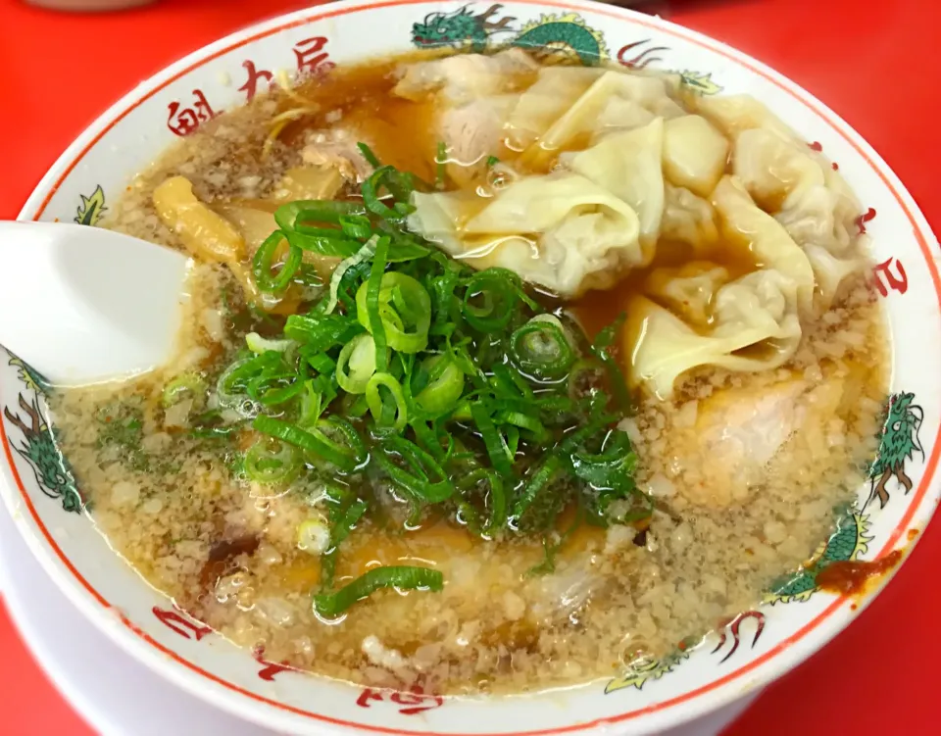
- depth from camera for the wonton wrapper at pixel (538, 231)
No need to be exact.
- I'd estimate 228 mm.
